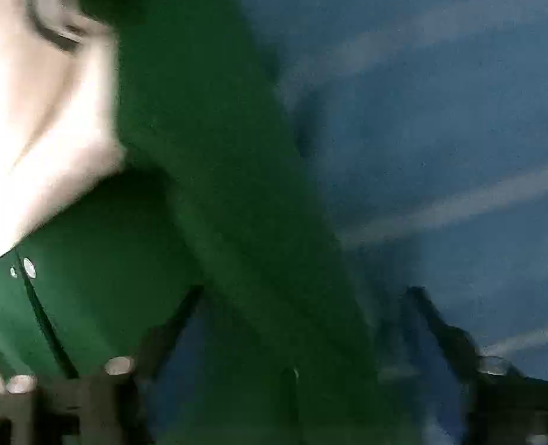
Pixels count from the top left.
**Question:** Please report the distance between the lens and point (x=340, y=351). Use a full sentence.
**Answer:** In camera coordinates, point (x=340, y=351) has a depth of 102 mm.

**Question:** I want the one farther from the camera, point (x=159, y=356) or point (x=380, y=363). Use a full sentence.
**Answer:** From the camera's viewpoint, the farther of point (x=159, y=356) and point (x=380, y=363) is point (x=380, y=363).

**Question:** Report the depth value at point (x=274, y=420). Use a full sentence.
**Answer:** In this image, the depth of point (x=274, y=420) is roughly 111 mm.

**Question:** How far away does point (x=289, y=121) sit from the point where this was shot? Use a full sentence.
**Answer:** The photo places point (x=289, y=121) at a depth of 97 mm.

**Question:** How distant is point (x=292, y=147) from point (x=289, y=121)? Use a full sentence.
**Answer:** The estimated distance from point (x=292, y=147) to point (x=289, y=121) is 7 mm.

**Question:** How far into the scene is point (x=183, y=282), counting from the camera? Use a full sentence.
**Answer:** Point (x=183, y=282) lies at roughly 109 mm from the camera.

